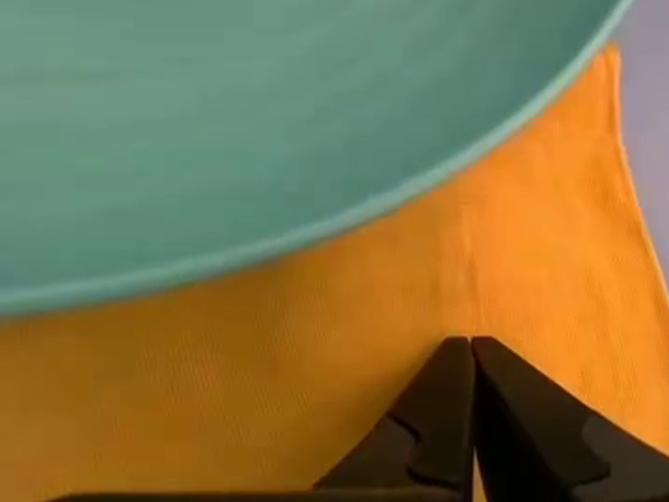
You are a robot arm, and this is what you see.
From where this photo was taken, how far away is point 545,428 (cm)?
6.8 cm
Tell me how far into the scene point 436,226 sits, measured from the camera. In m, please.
0.108 m
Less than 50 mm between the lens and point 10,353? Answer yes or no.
no
